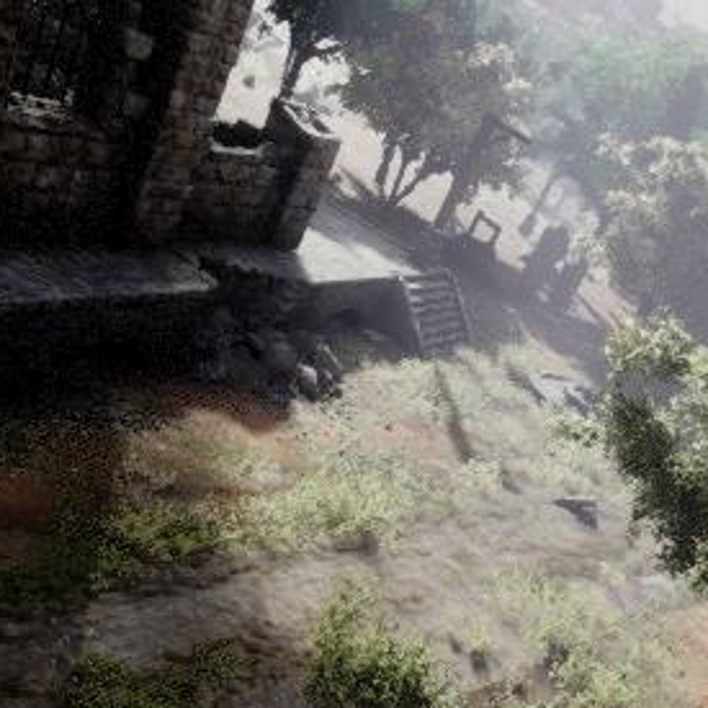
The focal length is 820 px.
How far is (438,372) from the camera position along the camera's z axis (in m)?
21.4

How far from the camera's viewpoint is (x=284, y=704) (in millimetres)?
9122

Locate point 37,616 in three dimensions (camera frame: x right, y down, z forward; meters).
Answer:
(-3.28, 2.80, 8.91)

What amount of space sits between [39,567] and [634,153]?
37145 millimetres

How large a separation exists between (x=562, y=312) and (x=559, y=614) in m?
25.1

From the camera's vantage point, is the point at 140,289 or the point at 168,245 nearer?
the point at 140,289

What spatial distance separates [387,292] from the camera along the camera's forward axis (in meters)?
22.4

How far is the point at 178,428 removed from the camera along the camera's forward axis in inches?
550

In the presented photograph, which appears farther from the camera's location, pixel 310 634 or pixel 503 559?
pixel 503 559

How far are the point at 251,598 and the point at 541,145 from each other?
37.6 meters

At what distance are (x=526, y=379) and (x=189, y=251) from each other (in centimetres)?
1201

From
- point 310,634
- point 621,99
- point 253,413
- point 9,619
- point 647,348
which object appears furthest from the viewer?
point 621,99

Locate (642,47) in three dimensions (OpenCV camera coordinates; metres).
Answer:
(13.88, -14.44, 39.00)

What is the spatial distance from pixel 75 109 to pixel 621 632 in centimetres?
1280

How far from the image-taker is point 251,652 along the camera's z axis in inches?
383

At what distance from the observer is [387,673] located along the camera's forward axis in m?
10.4

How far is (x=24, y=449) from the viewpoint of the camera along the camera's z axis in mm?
11736

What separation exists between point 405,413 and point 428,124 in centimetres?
1697

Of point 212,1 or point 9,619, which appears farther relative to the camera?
point 212,1

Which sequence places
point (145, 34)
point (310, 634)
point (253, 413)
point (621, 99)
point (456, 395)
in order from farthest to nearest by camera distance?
point (621, 99) > point (456, 395) > point (253, 413) > point (145, 34) > point (310, 634)

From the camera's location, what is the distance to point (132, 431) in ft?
43.7

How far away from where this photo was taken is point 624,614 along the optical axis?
14.6 metres

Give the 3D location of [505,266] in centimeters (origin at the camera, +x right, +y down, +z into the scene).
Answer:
(748, -410, 3938)
